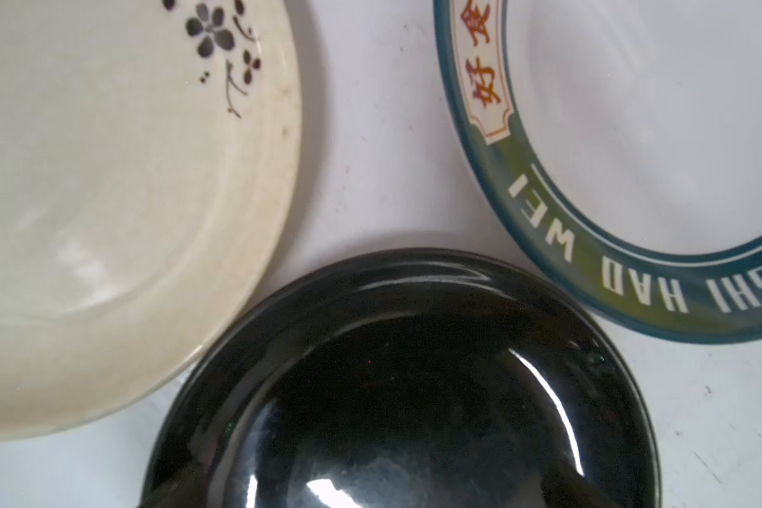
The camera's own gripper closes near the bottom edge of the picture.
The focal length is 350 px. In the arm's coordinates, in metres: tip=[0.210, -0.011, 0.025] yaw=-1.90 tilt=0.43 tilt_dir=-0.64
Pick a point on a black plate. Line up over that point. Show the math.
Black plate: at (380, 410)
Where the gripper would land: (365, 457)
Gap right in the image ≈ 0.005 m
Gap up in the image ≈ 0.013 m
Image right, in the arm's axes = (cos(yaw), sin(yaw)) = (cos(-1.90), sin(-1.90)) = (-0.323, -0.946)
Image up, in the arm's axes = (-sin(yaw), cos(yaw)) = (0.946, -0.323)
Move = gap right × image right + gap up × image up = 0.005 × (-0.323, -0.946) + 0.013 × (0.946, -0.323) = (0.011, -0.009) m
Target = tip + move = (0.210, -0.011) + (0.011, -0.009) = (0.221, -0.020) m
Distance to move = √(0.011² + (-0.009)²) = 0.014 m
Lined up already (within 0.02 m)? 0.014 < 0.02, so yes
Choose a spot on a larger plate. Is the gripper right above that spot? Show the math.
Larger plate: at (93, 111)
Where the gripper would land: (365, 457)
Gap right in the image ≈ -0.072 m
Gap up in the image ≈ 0.093 m
Image right, in the arm's axes = (cos(yaw), sin(yaw)) = (cos(-1.90), sin(-1.90)) = (-0.323, -0.946)
Image up, in the arm's axes = (-sin(yaw), cos(yaw)) = (0.946, -0.323)
Move = gap right × image right + gap up × image up = -0.072 × (-0.323, -0.946) + 0.093 × (0.946, -0.323) = (0.111, 0.038) m
Target = tip + move = (0.210, -0.011) + (0.111, 0.038) = (0.321, 0.027) m
Distance to move = √(0.111² + 0.038²) = 0.117 m
Lined up (within 0.02 m)? 0.117 ≥ 0.02, so no
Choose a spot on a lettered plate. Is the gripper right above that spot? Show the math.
Lettered plate: at (658, 111)
Where the gripper would land: (365, 457)
Gap right in the image ≈ 0.096 m
Gap up in the image ≈ 0.102 m
Image right, in the arm's axes = (cos(yaw), sin(yaw)) = (cos(-1.90), sin(-1.90)) = (-0.323, -0.946)
Image up, in the arm's axes = (-sin(yaw), cos(yaw)) = (0.946, -0.323)
Move = gap right × image right + gap up × image up = 0.096 × (-0.323, -0.946) + 0.102 × (0.946, -0.323) = (0.065, -0.124) m
Target = tip + move = (0.210, -0.011) + (0.065, -0.124) = (0.275, -0.135) m
Distance to move = √(0.065² + (-0.124)²) = 0.140 m
Lined up (within 0.02 m)? 0.140 ≥ 0.02, so no
